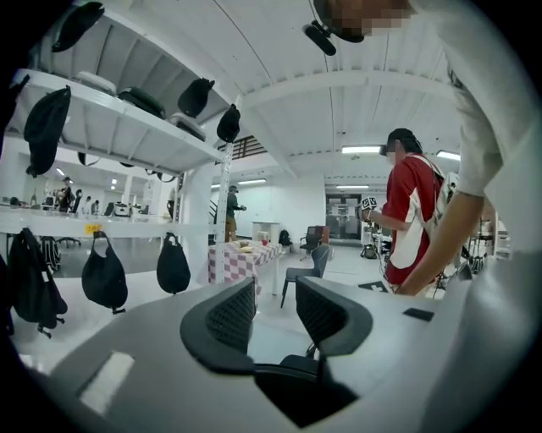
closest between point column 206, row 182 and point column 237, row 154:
point column 206, row 182
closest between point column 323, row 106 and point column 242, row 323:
point column 242, row 323
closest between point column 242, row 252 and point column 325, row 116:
point column 242, row 252
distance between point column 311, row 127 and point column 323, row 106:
0.56 metres
